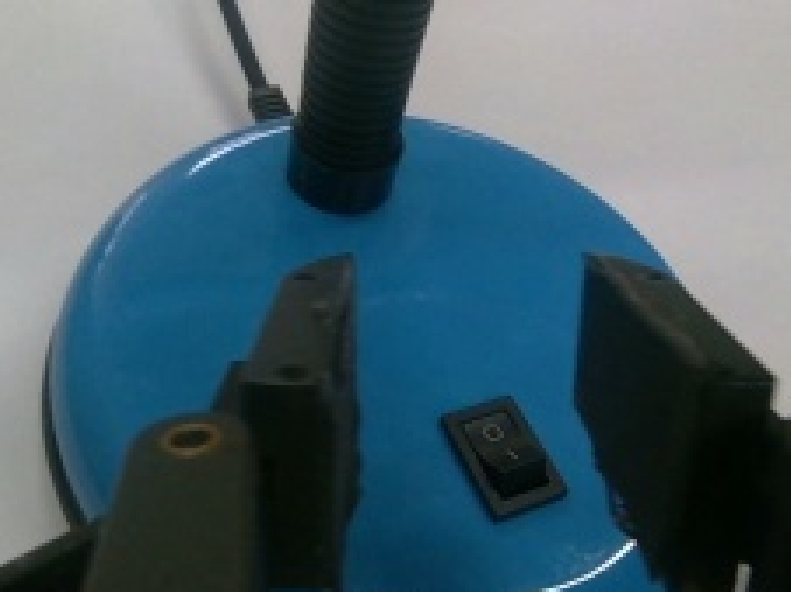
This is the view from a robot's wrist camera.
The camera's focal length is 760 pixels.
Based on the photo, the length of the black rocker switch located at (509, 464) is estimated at 0.7 in.
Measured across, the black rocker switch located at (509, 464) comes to 0.5 in.
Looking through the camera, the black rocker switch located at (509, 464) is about 5.0 in away.
